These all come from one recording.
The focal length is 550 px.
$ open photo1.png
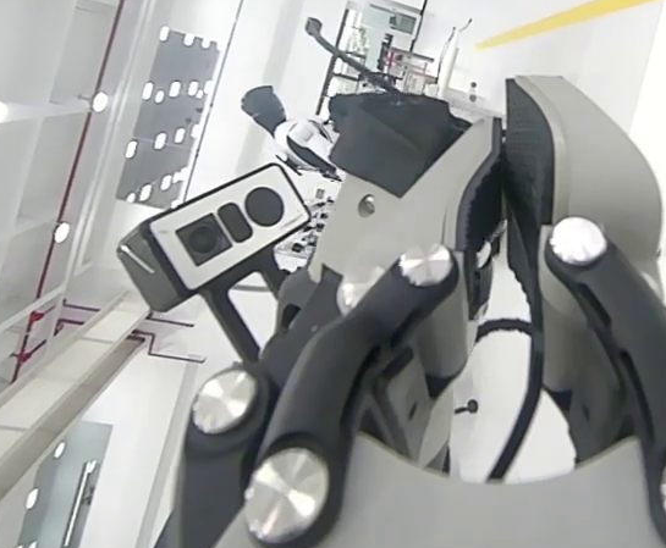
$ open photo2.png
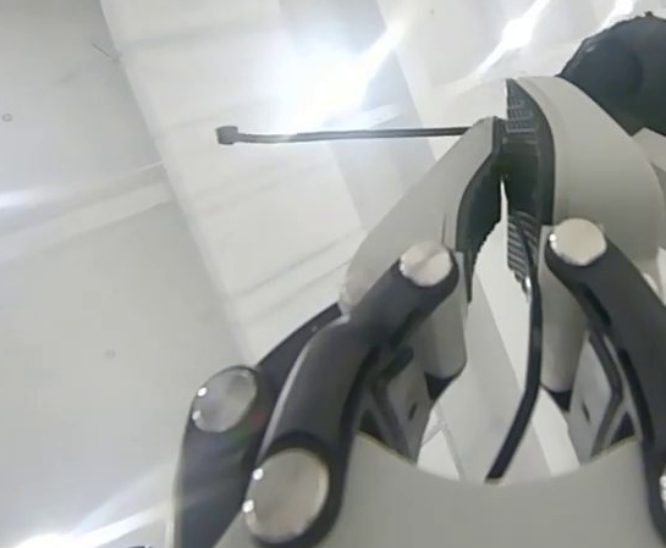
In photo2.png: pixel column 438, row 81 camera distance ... 6.54 meters
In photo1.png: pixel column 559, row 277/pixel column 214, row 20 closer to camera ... Pixel column 559, row 277
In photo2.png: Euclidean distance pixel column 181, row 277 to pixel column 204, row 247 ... 0.35 meters
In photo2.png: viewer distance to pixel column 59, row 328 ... 6.03 meters
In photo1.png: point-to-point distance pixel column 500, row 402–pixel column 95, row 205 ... 6.76 meters
